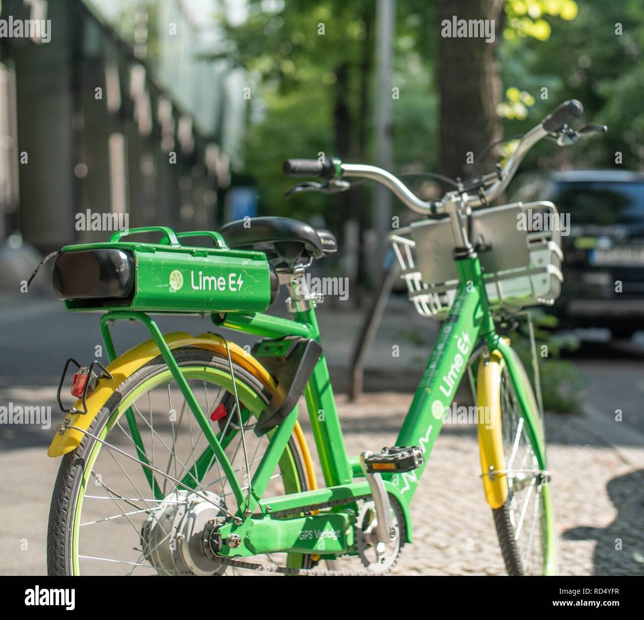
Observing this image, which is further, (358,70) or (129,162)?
(129,162)

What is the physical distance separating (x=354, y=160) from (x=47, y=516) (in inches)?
640

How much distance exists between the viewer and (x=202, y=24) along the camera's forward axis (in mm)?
30281

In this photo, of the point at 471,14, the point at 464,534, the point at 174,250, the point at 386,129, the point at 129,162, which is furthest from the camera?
the point at 129,162

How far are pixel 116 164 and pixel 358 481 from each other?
20.5 m

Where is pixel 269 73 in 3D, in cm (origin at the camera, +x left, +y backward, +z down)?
(95, -1564, -431)

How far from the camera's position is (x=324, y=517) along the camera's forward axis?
2.45m

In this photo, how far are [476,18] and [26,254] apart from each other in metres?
12.9

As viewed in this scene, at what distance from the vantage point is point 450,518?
4.02 meters

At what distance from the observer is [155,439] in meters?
2.26

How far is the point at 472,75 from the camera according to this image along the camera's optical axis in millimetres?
6621

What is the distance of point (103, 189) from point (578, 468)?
1822 cm

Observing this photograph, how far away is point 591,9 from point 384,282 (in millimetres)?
19193

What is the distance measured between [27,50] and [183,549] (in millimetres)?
18317

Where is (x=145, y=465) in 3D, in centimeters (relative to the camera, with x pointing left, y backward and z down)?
(43, -211, 38)

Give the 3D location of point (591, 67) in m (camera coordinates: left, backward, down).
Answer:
(-7.40, -23.58, -6.67)

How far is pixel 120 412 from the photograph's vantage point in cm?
199

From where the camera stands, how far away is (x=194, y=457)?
2361 millimetres

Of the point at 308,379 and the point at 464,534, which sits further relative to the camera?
the point at 464,534

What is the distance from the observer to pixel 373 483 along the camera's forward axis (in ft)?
8.20

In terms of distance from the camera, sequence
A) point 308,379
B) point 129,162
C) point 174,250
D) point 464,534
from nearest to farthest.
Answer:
point 174,250 → point 308,379 → point 464,534 → point 129,162

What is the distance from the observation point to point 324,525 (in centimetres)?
244

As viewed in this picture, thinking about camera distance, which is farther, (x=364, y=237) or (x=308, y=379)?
(x=364, y=237)
